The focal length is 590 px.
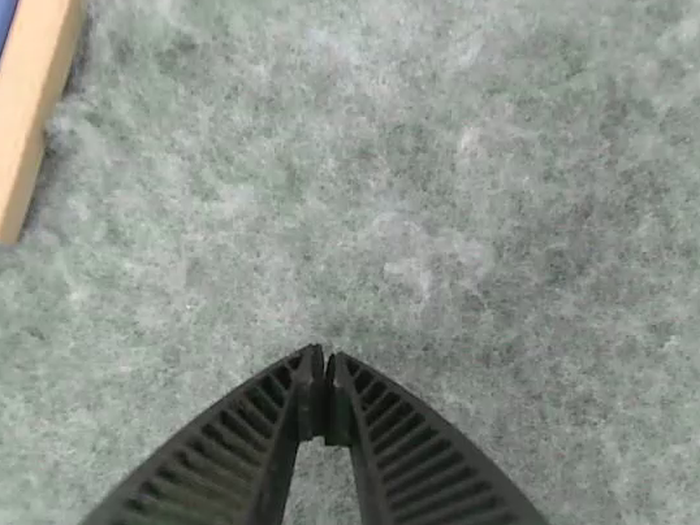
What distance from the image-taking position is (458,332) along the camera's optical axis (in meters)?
0.14

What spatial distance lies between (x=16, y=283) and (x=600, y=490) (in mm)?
144

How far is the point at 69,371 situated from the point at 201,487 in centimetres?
5.9

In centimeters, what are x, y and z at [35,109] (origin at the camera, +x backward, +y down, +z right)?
(-12.8, -3.2, -6.6)

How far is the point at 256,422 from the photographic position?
10.7cm

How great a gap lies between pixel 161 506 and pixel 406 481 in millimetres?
36

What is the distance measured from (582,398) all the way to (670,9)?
0.10 meters

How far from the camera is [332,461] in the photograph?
0.442 ft

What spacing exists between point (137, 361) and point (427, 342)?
0.219 ft

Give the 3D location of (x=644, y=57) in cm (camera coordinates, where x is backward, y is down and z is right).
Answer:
(-15.2, -5.4, 7.7)

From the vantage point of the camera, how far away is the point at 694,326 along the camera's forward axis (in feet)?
0.49

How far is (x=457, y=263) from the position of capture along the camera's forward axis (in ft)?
0.47

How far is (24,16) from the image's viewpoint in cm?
12.8

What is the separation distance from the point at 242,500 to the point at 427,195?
0.277 feet

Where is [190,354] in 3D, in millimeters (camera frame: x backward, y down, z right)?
(-134, 21, -36)

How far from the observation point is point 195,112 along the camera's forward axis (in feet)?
0.46

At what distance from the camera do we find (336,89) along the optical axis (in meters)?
0.14

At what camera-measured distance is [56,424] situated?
13.0cm
